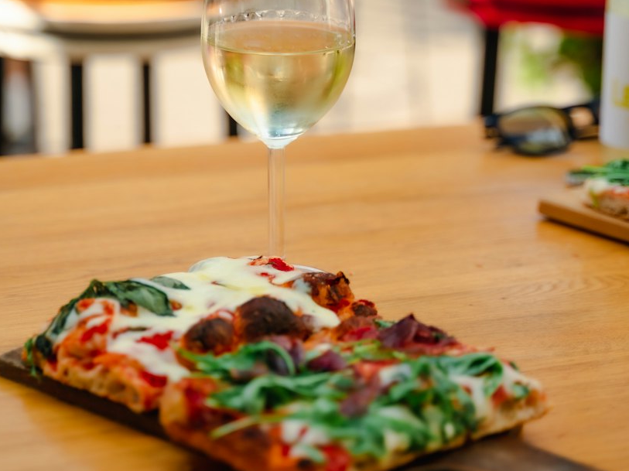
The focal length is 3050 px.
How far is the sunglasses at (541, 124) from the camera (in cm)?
180.4
